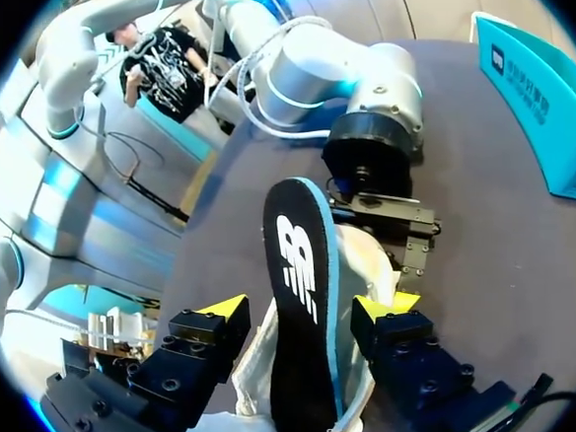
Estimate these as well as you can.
Q1. Taking pixel x=246, y=109 as the reference, how far behind it is pixel x=135, y=188 in depth (inches)?
A1. 22.4 inches

Q2. Using depth, how far is pixel x=152, y=211 from pixel x=438, y=82 (inches)?
A2. 36.6 inches

Q3. Guess how far pixel x=152, y=211 is from the lens. Measure in inches.
A3. 26.2 inches

Q4. Measure pixel x=135, y=188 to pixel x=442, y=189, straight line. Measure in inches.
A4. 47.3 inches

